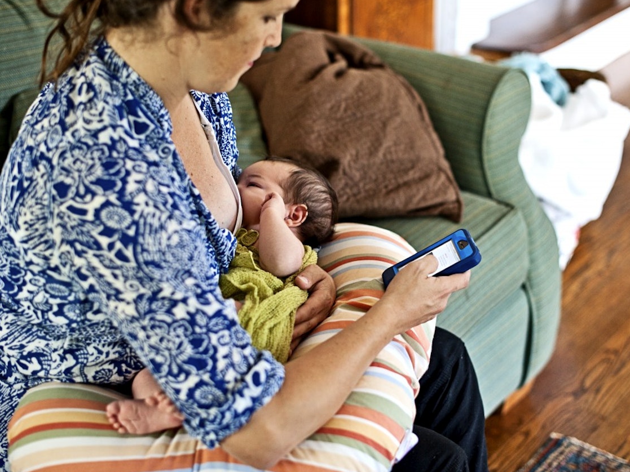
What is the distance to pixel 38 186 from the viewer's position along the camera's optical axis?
3.02ft

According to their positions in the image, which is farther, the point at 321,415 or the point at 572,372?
the point at 572,372

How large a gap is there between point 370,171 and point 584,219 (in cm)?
92

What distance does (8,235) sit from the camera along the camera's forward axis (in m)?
0.97

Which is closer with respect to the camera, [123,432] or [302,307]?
[123,432]

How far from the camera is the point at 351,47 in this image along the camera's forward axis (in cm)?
195

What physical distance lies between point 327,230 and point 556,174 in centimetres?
103

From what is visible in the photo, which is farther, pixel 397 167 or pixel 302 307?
pixel 397 167

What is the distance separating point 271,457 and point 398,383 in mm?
223

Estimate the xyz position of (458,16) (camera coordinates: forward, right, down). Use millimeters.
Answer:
(3228, 553, -847)

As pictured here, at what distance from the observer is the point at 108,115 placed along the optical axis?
2.96 ft

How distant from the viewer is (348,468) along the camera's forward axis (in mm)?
991

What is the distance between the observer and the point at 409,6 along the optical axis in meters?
2.89

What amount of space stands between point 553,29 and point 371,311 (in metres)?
2.75

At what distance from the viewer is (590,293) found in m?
2.31

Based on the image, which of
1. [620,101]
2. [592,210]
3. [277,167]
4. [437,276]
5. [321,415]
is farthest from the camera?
[620,101]

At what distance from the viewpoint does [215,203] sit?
4.02 ft

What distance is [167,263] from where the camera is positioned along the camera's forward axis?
0.89 meters

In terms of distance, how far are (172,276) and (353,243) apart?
55 centimetres

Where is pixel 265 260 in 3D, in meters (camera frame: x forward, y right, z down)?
(1.27, -0.07, 0.04)

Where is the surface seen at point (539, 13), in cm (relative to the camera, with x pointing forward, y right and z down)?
(373, 100, -99)

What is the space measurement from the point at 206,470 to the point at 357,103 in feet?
3.28

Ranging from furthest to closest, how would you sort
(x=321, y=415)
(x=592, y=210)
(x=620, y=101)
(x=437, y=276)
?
(x=620, y=101)
(x=592, y=210)
(x=437, y=276)
(x=321, y=415)
